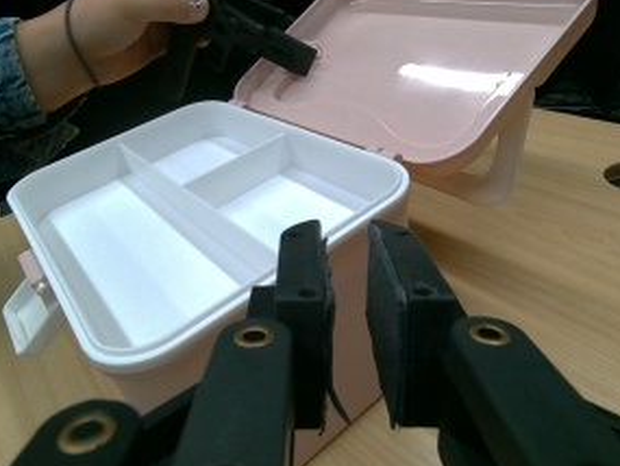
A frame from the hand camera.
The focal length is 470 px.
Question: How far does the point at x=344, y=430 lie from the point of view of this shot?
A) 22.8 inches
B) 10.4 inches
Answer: B

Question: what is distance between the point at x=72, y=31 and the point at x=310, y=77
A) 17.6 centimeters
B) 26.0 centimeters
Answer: A

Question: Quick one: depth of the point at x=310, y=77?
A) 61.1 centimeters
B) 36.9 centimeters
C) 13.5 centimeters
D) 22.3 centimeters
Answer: B

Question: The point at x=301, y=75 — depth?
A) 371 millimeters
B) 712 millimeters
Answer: A

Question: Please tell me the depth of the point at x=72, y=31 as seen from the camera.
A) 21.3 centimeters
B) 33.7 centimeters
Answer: B

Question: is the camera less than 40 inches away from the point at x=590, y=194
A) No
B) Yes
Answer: B

